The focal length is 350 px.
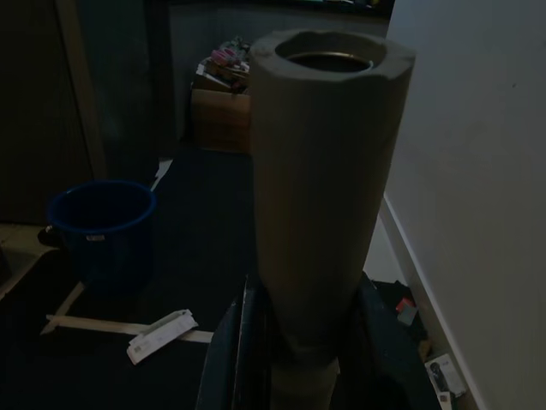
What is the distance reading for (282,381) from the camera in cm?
9.3

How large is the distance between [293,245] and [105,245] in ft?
2.833

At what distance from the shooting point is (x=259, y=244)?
2.94 inches

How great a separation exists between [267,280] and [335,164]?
31 mm

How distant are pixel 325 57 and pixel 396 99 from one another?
0.78 inches

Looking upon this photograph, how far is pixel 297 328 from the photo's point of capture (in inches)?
3.16

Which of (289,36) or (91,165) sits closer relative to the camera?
(289,36)

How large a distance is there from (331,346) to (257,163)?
4.9 cm

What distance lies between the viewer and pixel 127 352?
79.4 centimetres

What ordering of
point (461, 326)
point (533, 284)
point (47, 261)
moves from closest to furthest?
point (533, 284), point (461, 326), point (47, 261)

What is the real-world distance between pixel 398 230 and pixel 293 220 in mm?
1218

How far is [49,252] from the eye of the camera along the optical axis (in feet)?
3.452

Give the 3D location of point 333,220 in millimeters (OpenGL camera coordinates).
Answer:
(11, -3, -62)

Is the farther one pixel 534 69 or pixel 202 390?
pixel 534 69

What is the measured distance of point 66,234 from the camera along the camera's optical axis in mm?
808

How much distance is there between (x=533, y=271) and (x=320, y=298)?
67.3 cm

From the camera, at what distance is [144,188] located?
954 mm

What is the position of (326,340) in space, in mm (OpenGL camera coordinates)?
(12, -32, -83)

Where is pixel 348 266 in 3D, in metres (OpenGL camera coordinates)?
(0.015, -0.012, -0.071)

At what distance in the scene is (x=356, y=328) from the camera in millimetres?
75

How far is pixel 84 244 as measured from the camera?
81.9cm

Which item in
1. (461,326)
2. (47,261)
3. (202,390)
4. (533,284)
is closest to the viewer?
(202,390)

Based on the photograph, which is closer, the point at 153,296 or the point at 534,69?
the point at 534,69
